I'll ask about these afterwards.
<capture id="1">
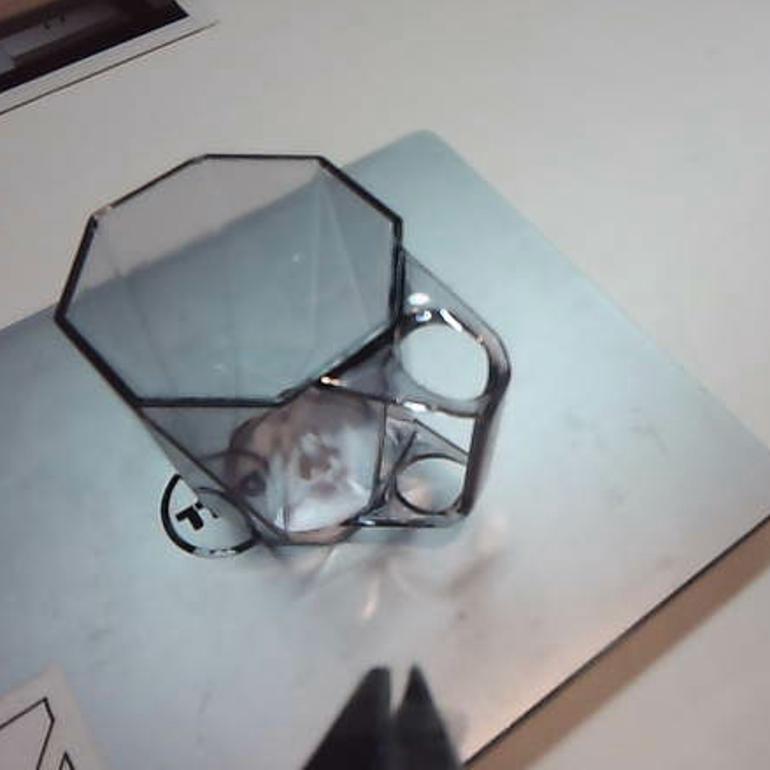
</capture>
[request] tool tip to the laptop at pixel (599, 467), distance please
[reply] roughly 7.4 in
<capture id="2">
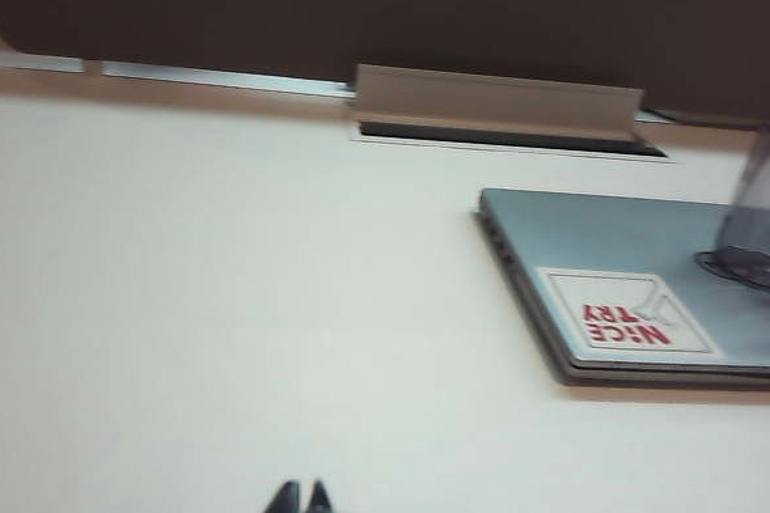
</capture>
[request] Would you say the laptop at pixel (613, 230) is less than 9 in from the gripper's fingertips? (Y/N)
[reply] N
